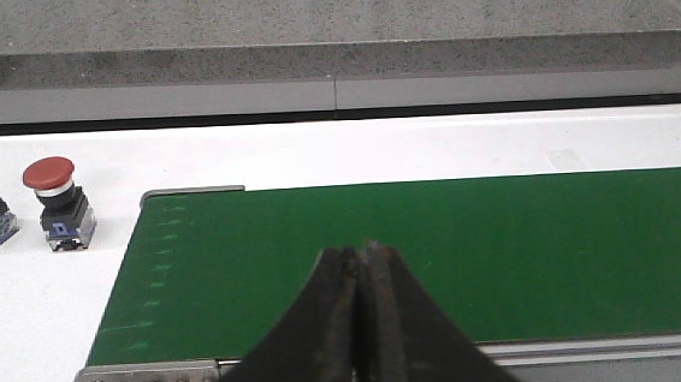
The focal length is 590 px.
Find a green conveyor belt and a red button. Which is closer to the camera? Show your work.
Green conveyor belt: at (594, 255), depth ≈ 39.6 cm
Red button: at (49, 172), depth ≈ 47.3 cm
Depths: 39.6 < 47.3
Closer: green conveyor belt
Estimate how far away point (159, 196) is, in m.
0.455
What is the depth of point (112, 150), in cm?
62.2
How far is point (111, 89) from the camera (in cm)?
62.6
